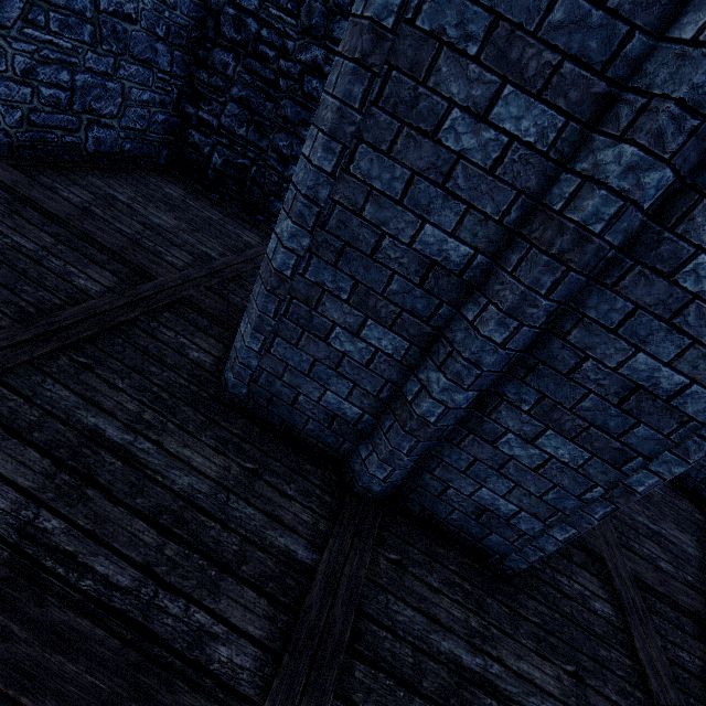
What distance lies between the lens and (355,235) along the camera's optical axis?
7.61 feet

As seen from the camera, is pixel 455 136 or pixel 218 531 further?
pixel 218 531

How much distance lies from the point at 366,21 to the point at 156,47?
5.91 meters

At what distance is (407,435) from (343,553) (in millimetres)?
998

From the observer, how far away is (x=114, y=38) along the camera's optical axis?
5035 millimetres

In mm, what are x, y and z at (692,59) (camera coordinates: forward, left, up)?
(1465, -1408, 1220)

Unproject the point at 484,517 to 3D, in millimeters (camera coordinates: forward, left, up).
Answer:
(3025, -1130, -1413)

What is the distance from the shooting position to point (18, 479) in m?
2.11

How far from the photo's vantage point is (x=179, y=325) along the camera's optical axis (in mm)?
3740

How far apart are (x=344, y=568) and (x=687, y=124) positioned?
3.14 metres

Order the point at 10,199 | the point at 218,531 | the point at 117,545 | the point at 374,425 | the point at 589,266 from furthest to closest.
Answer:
1. the point at 10,199
2. the point at 374,425
3. the point at 218,531
4. the point at 117,545
5. the point at 589,266

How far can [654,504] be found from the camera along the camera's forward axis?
5.54 m

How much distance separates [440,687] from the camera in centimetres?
228

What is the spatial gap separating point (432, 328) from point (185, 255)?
3.89m

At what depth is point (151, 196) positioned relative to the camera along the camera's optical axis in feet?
18.7

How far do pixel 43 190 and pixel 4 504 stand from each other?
4230 millimetres

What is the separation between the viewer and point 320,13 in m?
5.73

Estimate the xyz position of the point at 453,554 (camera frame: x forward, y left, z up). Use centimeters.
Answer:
(312, -89, -178)

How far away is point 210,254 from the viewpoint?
5.16 m

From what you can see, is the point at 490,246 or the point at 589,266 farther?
the point at 490,246

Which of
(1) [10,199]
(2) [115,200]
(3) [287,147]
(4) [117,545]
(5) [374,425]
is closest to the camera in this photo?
(4) [117,545]

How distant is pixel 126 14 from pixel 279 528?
7.08 m

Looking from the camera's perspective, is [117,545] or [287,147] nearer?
[117,545]
